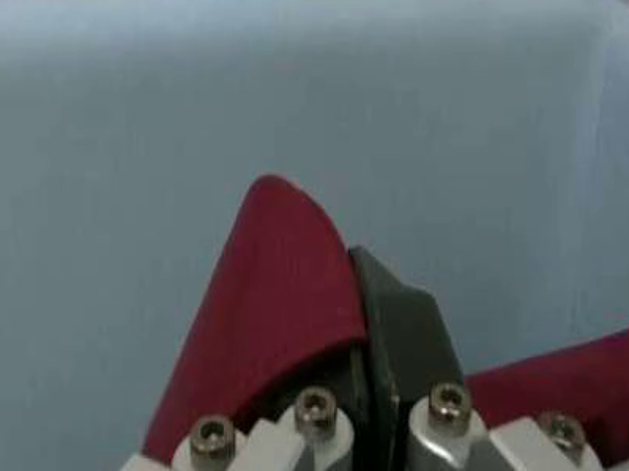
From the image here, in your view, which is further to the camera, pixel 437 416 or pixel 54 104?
pixel 54 104

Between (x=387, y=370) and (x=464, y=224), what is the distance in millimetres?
561

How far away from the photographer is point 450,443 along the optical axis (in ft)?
0.28

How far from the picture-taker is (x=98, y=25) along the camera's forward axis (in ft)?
1.50

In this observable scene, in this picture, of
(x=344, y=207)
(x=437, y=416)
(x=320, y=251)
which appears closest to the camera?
(x=437, y=416)

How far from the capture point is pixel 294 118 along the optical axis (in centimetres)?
52.2

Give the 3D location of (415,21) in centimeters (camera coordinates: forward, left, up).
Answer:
(57.4, -10.9, 17.4)

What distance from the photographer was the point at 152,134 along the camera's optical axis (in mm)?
470

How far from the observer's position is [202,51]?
48.0 centimetres

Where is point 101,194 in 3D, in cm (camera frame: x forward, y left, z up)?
(45.9, 19.3, 2.7)

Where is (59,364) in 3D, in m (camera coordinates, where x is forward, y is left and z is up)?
(0.464, 0.239, -0.091)

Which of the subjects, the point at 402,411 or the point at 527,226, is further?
the point at 527,226

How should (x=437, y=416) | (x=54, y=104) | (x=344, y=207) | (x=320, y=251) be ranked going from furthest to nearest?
1. (x=344, y=207)
2. (x=54, y=104)
3. (x=320, y=251)
4. (x=437, y=416)

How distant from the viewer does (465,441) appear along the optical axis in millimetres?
87

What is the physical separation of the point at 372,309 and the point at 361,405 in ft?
0.07

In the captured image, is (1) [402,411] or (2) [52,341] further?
(2) [52,341]

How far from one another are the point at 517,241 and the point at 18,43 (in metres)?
0.58

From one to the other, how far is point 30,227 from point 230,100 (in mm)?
199

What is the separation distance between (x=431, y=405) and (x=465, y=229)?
570mm

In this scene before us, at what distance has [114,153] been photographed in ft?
1.51

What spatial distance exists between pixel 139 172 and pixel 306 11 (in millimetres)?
208

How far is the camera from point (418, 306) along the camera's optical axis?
0.11m

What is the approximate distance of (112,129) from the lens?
1.495ft
